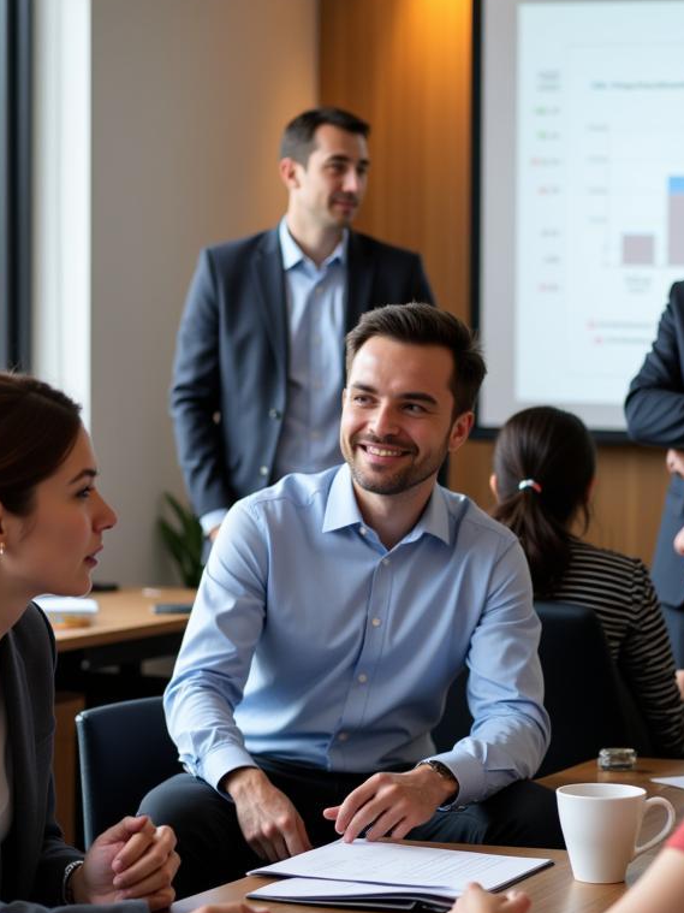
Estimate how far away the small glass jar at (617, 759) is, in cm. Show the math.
Edges: (596, 760), (637, 760)
Real size ≈ 6.3 cm
Size in pixels = 637 - 596 = 41 px
Focal length ≈ 1730 px
Depth = focal length × real size / size in pixels = 1730 × 6.3 / 41 = 265.8 cm
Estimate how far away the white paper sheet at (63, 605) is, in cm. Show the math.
Edges: (37, 604), (98, 604)
Real size ≈ 15.3 cm
Size in pixels = 98 - 37 = 61 px
Depth = focal length × real size / size in pixels = 1730 × 15.3 / 61 = 433.9 cm
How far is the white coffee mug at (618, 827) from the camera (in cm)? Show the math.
Edges: (559, 823), (675, 823)
Real size ≈ 13.0 cm
Size in pixels = 675 - 559 = 116 px
Depth = focal length × real size / size in pixels = 1730 × 13.0 / 116 = 193.9 cm
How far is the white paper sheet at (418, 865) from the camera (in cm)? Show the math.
Edges: (252, 872), (548, 863)
Real size ≈ 34.4 cm
Size in pixels = √((548 - 252)² + (872 - 863)²) = 296 px
Depth = focal length × real size / size in pixels = 1730 × 34.4 / 296 = 201.1 cm
